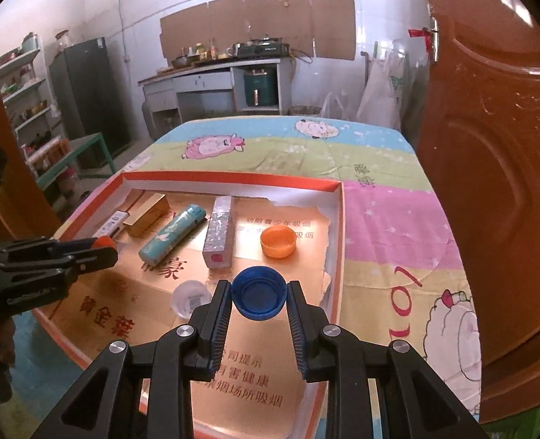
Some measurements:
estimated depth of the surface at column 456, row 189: 20.0 inches
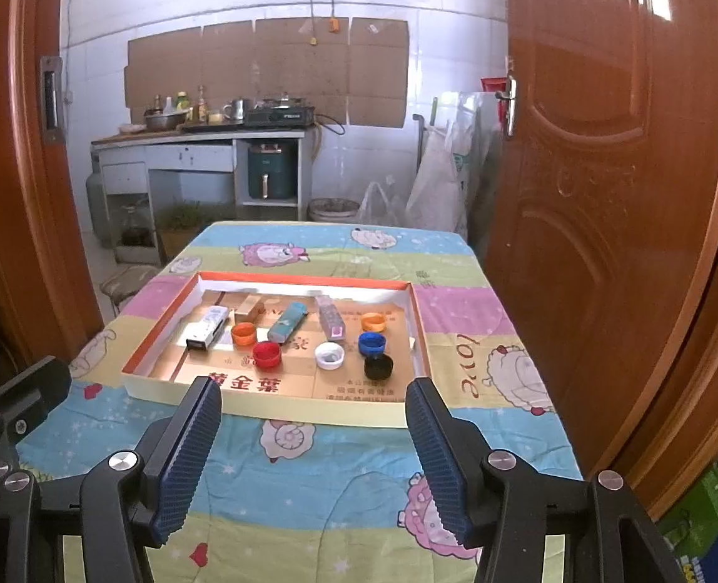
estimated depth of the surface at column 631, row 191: 20.8 inches
